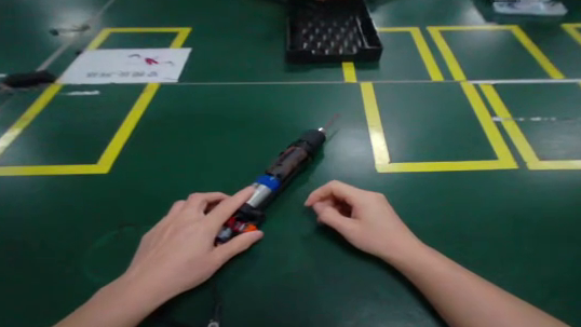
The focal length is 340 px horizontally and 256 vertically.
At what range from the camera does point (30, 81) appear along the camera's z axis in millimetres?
729

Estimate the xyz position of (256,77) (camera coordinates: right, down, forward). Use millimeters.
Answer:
(-58, -207, 673)

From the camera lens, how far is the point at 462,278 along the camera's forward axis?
0.266 metres

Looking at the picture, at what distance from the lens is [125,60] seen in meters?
0.751

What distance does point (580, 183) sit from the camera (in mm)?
401

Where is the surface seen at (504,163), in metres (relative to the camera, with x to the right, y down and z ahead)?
(0.292, 0.000, 0.439)

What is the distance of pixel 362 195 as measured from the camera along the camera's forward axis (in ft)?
1.079

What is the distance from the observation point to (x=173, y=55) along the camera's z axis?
753 millimetres

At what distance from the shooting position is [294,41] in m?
0.765

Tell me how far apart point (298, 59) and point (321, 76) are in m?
0.086

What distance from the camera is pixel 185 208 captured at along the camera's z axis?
353mm

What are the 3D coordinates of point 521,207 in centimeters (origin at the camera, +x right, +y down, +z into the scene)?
(28.3, 7.1, 38.6)

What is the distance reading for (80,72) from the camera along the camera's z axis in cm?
73.0
